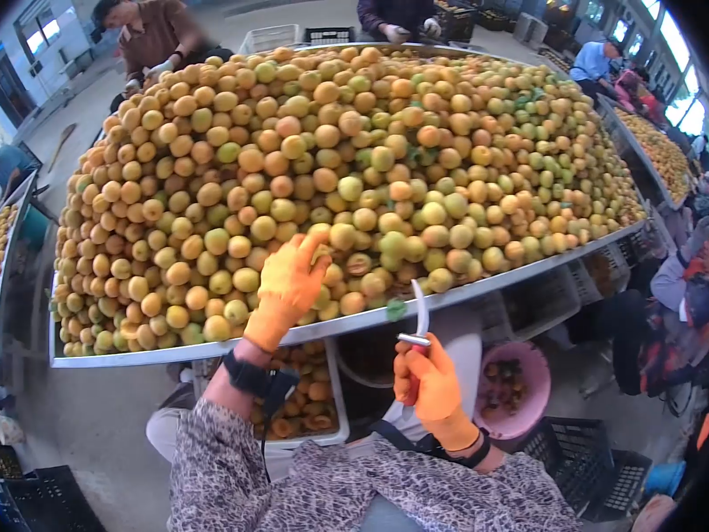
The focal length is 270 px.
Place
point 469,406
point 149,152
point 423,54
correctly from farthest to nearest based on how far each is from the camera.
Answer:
point 423,54, point 469,406, point 149,152

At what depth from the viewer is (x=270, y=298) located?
12.60 inches

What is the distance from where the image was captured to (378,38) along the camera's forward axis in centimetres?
88.0

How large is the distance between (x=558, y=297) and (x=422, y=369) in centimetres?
74.5

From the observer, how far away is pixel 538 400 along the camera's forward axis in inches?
27.79

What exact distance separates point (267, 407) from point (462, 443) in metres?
0.252

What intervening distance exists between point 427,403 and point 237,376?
0.732 ft

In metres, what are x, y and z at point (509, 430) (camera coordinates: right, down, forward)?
(0.517, 0.533, 0.658)

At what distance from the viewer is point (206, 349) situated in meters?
0.398

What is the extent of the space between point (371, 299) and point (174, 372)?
72.3 centimetres

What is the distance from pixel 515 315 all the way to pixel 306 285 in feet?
2.861

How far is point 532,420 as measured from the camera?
2.193 feet

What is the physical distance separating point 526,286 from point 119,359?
114.6 centimetres

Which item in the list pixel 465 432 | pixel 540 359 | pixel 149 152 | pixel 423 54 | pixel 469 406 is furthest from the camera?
pixel 423 54

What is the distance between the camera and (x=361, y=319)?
44.3 centimetres

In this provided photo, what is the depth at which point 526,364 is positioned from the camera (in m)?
0.757

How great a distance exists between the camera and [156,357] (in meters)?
0.376

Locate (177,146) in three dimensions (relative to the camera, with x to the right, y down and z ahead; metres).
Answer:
(-0.327, -0.225, 0.392)

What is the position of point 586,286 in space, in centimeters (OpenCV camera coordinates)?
(82.9, 7.2, 70.0)

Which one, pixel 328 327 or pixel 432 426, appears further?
pixel 328 327

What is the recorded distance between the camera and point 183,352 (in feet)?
1.263

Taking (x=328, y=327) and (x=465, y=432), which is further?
(x=328, y=327)

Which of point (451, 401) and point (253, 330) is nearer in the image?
point (451, 401)
